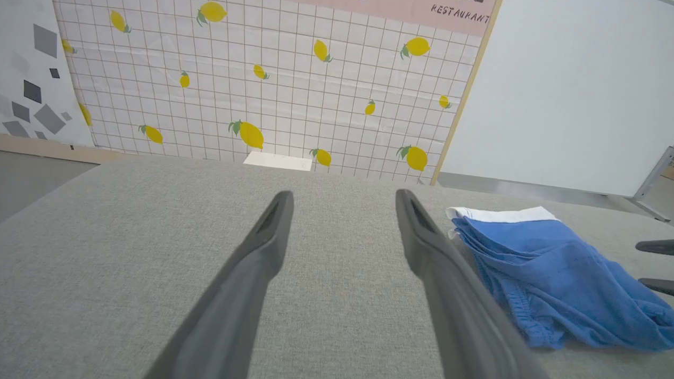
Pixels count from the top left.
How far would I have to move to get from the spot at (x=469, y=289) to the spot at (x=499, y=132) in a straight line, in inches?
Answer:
47.4
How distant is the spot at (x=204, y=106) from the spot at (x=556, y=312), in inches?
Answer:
37.7
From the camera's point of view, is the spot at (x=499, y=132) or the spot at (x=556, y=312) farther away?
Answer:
spot at (x=499, y=132)
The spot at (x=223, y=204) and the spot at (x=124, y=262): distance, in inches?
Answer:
4.3
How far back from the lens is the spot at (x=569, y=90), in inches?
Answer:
37.8
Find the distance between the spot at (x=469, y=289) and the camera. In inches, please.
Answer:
2.6
